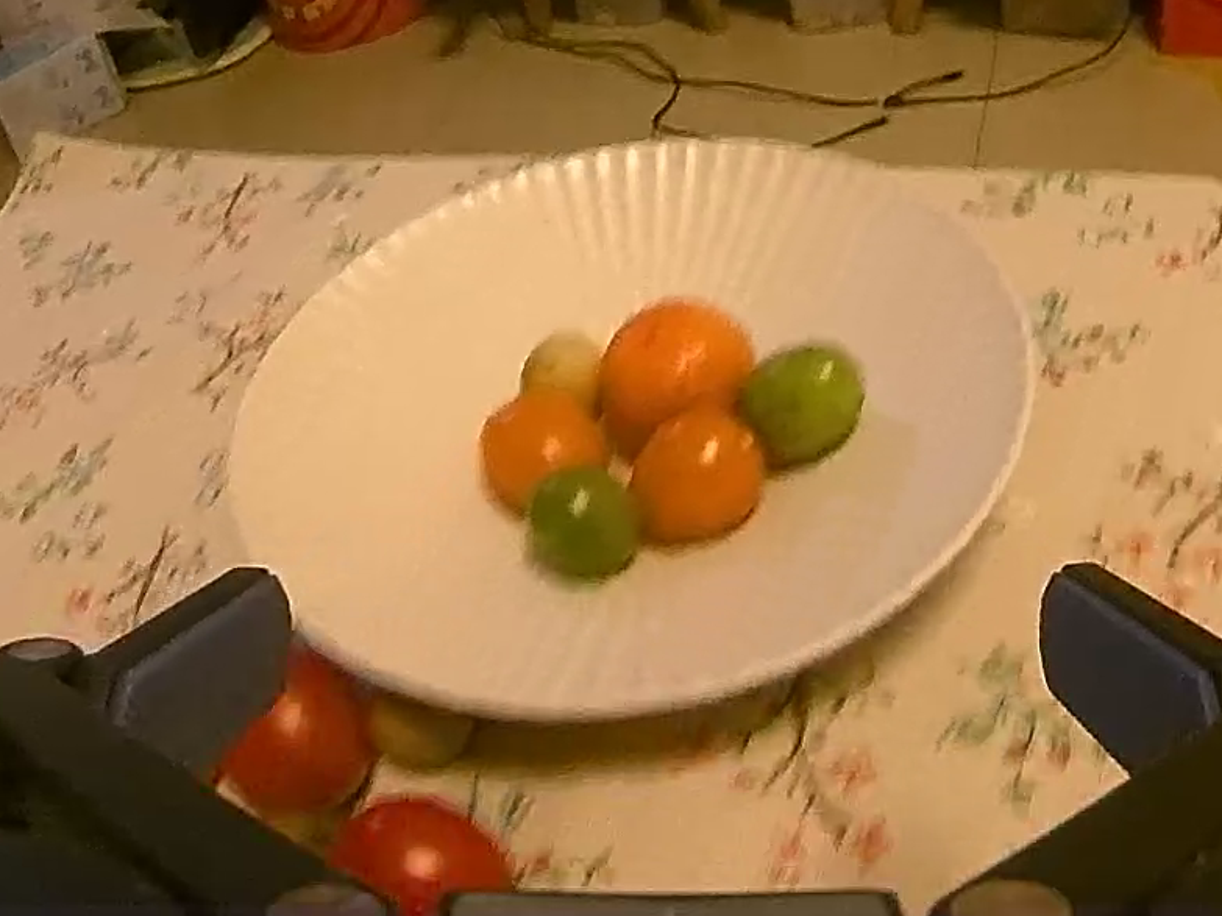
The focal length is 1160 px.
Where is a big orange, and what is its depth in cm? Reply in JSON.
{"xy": [678, 353], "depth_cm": 29.7}
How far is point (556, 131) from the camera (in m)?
1.178
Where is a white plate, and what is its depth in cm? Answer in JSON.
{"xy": [358, 481], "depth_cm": 29.7}
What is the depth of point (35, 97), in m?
1.376
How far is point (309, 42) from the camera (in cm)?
145.8
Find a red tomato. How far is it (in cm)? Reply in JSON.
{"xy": [409, 846], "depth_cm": 20.5}
